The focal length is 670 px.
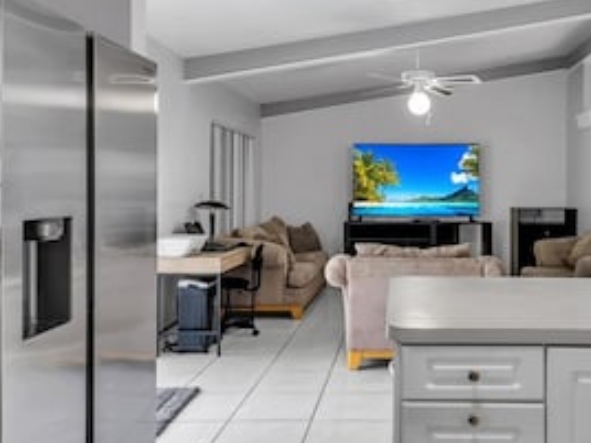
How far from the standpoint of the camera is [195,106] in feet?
21.7

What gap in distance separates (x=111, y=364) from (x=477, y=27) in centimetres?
454

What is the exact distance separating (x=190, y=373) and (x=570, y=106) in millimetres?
6526

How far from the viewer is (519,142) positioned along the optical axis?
9.01 metres

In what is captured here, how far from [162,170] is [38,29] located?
378 centimetres

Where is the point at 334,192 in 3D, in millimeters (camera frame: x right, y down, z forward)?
(583, -423, 9483)

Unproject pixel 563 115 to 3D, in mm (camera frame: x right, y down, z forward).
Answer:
(3806, -1498, 8906)

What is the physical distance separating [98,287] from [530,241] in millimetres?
7408

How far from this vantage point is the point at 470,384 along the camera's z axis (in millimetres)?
1658

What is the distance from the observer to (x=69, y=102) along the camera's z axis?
2.12 meters

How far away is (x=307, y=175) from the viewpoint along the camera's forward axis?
9.54m

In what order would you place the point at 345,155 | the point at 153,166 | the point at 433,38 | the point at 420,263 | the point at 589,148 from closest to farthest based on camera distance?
the point at 153,166 → the point at 420,263 → the point at 433,38 → the point at 589,148 → the point at 345,155

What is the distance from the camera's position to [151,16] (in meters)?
4.91

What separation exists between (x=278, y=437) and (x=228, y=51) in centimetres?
377

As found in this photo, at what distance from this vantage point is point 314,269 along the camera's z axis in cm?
708

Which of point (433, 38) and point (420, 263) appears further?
point (433, 38)

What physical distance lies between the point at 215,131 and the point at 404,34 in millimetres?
2469

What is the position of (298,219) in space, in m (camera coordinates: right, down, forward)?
(0.09, -0.05, 9.56)

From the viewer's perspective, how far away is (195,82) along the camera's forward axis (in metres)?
6.36

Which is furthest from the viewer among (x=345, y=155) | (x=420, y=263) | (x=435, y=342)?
(x=345, y=155)

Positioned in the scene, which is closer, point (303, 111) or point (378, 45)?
point (378, 45)

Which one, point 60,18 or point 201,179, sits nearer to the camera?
point 60,18

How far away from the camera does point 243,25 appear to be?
5308 mm
